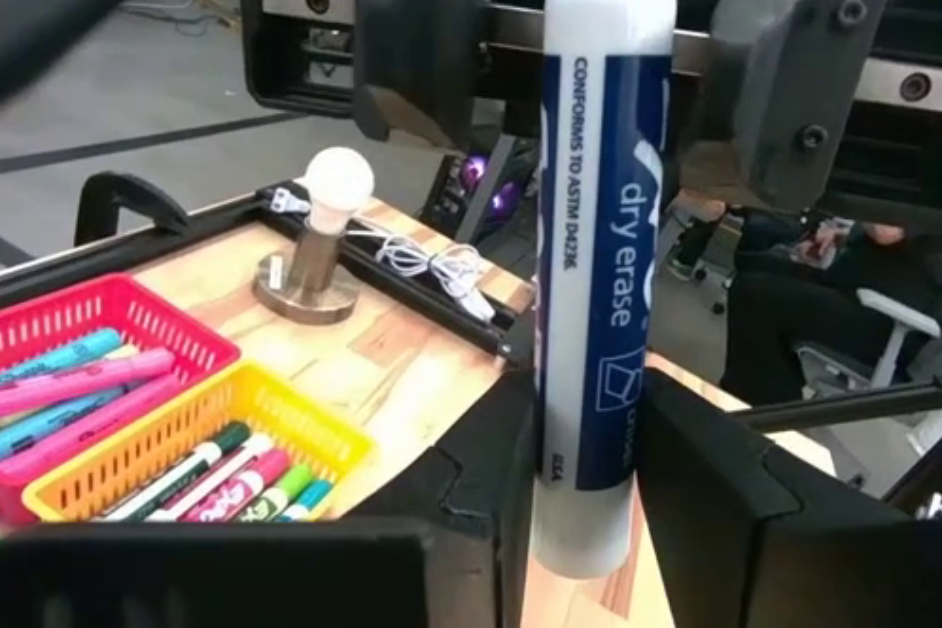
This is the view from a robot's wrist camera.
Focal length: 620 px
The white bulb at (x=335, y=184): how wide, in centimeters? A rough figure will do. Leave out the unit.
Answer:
7
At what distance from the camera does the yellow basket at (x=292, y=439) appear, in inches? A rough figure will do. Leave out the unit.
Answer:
16
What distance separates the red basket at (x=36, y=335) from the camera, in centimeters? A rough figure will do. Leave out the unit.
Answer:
39
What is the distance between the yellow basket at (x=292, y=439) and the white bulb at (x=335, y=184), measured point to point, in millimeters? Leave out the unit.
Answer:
227
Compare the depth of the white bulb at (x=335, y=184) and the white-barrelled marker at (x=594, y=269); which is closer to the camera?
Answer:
white-barrelled marker
